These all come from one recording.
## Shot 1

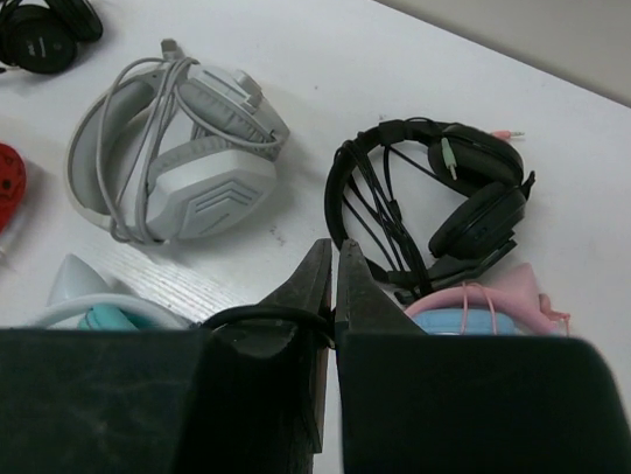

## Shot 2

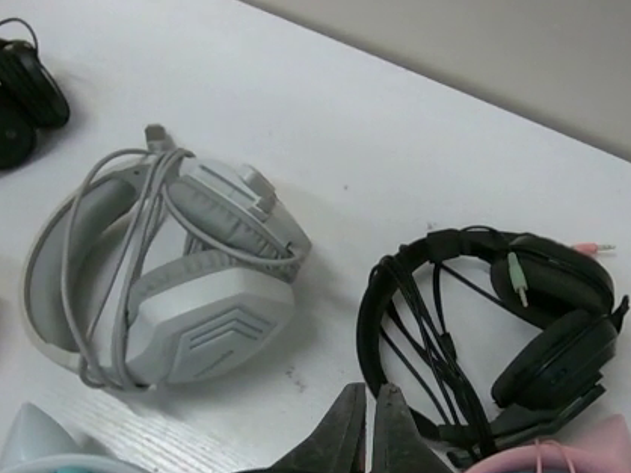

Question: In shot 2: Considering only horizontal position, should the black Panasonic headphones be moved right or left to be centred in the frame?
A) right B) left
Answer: B

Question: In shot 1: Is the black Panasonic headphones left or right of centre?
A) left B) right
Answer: B

